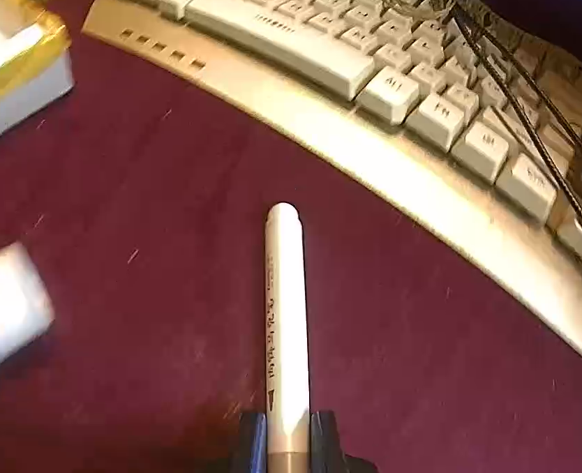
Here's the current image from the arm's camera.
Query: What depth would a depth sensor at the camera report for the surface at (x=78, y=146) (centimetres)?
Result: About 17.0 centimetres
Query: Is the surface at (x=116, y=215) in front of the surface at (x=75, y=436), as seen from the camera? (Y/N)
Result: N
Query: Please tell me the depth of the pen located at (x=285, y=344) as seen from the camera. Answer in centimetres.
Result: About 12.5 centimetres
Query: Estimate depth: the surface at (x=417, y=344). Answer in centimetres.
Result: About 13.9 centimetres
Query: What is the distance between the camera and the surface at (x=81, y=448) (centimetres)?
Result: About 10.6 centimetres
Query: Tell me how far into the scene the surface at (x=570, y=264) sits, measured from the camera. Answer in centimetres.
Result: About 16.0 centimetres
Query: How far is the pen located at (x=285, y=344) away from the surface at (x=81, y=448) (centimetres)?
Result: About 7.1 centimetres
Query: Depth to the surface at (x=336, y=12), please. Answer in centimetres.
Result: About 20.5 centimetres
